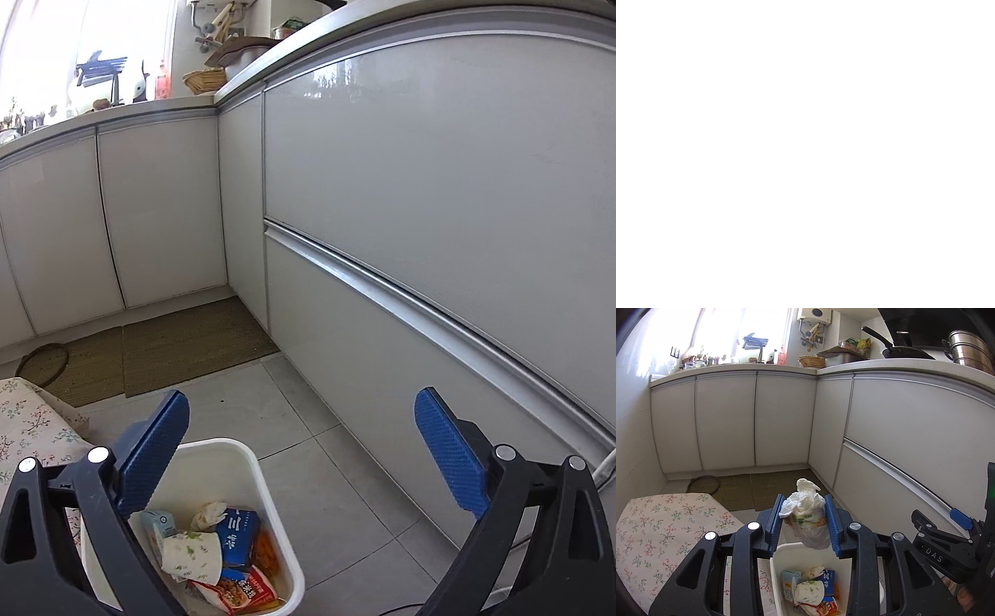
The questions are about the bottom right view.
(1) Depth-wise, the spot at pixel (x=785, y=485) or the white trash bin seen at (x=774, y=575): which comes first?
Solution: white trash bin seen at (x=774, y=575)
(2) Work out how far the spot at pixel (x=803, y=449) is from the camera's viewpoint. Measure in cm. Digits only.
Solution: 107.7
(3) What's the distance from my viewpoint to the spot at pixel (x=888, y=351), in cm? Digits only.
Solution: 47.0
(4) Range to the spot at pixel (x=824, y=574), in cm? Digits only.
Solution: 36.8
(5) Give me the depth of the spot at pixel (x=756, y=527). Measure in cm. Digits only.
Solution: 7.3
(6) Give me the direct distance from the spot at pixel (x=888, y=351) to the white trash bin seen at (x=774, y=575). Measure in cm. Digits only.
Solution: 93.9
